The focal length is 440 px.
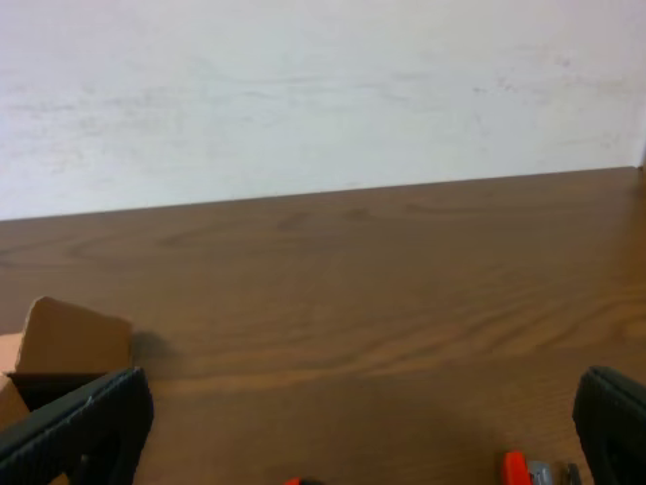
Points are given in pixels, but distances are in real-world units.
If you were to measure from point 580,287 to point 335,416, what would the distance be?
0.871 ft

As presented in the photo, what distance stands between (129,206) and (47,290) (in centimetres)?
18.3

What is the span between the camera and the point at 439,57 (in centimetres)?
55.3

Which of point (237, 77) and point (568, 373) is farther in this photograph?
point (237, 77)

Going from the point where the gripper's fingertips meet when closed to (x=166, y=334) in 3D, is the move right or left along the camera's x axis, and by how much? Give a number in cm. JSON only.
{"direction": "left", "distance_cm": 13.9}

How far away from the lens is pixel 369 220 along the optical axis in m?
0.54

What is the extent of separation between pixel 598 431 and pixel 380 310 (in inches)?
12.09

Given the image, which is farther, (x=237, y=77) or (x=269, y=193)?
(x=269, y=193)

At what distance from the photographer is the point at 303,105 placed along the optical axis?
0.57 m

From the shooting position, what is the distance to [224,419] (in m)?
0.30

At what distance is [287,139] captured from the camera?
584mm

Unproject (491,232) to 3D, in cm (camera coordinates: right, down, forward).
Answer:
(19.8, -1.2, 49.6)

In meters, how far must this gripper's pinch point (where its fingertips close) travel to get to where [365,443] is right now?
0.20

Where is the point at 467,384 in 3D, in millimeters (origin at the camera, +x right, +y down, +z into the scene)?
(105, 102, 307)

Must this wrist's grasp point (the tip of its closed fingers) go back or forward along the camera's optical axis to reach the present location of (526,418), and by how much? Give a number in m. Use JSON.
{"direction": "forward", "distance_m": 0.183}

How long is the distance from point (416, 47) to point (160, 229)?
0.39 m

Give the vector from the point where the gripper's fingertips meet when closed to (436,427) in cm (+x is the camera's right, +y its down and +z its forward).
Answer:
(6.7, 8.6, 18.4)

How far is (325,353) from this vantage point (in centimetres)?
34.7

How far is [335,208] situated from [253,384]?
0.30 m

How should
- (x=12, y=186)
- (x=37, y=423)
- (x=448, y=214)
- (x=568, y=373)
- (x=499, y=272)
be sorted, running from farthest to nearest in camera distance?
(x=12, y=186) → (x=448, y=214) → (x=499, y=272) → (x=568, y=373) → (x=37, y=423)

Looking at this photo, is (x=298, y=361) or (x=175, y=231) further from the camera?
(x=175, y=231)

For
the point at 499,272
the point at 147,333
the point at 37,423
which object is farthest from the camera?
the point at 499,272

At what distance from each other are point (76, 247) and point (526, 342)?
488 millimetres

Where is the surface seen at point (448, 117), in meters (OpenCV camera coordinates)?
(0.175, -0.173, 0.591)

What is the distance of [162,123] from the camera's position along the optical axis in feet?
1.83

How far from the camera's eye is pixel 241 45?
0.53 m

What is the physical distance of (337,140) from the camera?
0.59m
